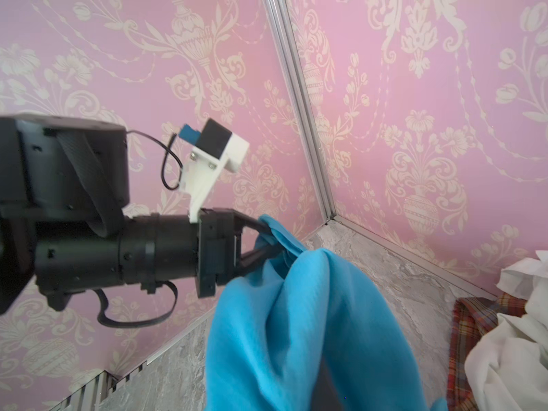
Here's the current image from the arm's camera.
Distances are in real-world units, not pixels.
What's the spatial distance between pixel (81, 200) and pixel (63, 214)?
1.4 cm.
Of pixel (482, 386) and pixel (513, 104), is the latter farther from the camera?
[A] No [B] Yes
[B]
Is the gap between the camera and pixel (63, 214) smaller than 12 cm?
[A] No [B] Yes
[A]
Kindly provide the distance between pixel (127, 329) and pixel (57, 292).
[A] 18.4 cm [B] 52.0 cm [C] 31.0 cm [D] 11.0 cm
[B]
At what distance from the camera does pixel (127, 329) appear?
[A] 28.9 cm [B] 60.9 cm
[B]
depth from camera for pixel (259, 105)
[A] 32.5 cm [B] 59.4 cm
[B]
